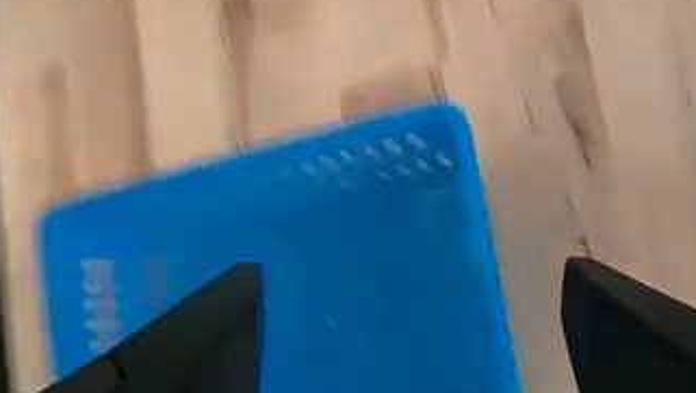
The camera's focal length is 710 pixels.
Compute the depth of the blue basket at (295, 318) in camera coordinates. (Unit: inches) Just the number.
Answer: 10.2
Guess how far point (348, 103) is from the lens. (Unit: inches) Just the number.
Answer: 10.0
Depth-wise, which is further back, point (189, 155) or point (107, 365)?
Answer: point (189, 155)
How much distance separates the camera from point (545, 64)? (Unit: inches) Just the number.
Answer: 8.9
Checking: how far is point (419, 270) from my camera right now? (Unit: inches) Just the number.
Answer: 9.4
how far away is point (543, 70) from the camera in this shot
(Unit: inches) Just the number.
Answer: 8.9
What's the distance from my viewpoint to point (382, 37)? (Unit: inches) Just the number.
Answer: 9.8
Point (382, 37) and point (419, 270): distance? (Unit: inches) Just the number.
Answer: 3.3
